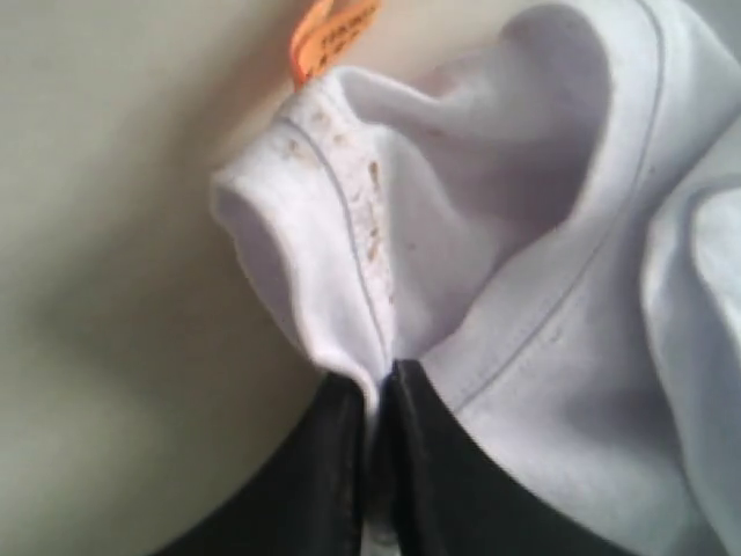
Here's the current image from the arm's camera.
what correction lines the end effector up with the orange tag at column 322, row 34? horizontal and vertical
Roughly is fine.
Left 0 inches and up 3 inches.
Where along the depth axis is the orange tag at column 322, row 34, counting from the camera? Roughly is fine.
5 inches.
